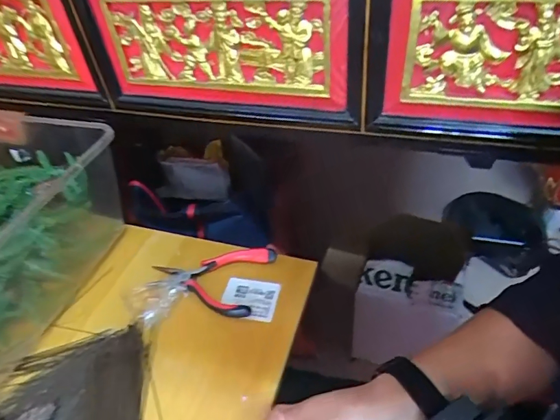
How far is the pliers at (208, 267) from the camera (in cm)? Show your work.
Opposite edges: (157, 270), (275, 248)
Physical size across the line of sight: about 13.3 cm
Size in the image = sqrt((275 - 157)^2 + (270 - 248)^2) = 120 px
Focal length: about 420 px
Depth = focal length * physical size / size in the image = 420 * 13.3 / 120 = 46.5 cm
